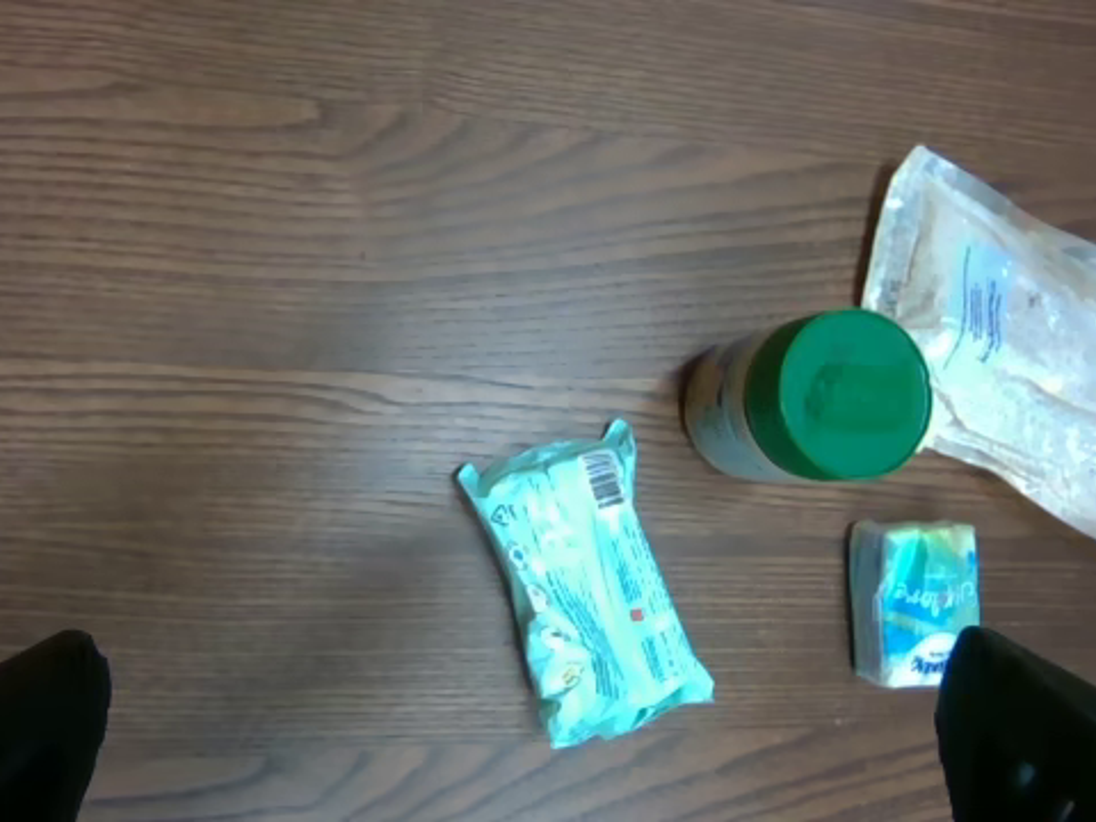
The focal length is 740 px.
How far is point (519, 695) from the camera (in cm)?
32.9
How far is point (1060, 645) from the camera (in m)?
0.385
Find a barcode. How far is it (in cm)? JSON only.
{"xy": [599, 464], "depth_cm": 32.2}
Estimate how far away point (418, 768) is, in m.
0.319
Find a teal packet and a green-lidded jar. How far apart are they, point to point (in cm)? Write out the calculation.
Teal packet: pixel (615, 670), depth ≈ 31.0 cm
Green-lidded jar: pixel (807, 398), depth ≈ 27.5 cm
Gap across the image ≈ 13.1 cm
Depth gap = 31.0 - 27.5 = 3.5 cm
Straight-line distance = √(gap across the image² + depth gap²) = √(13.1² + 3.5²) = 13.6 cm
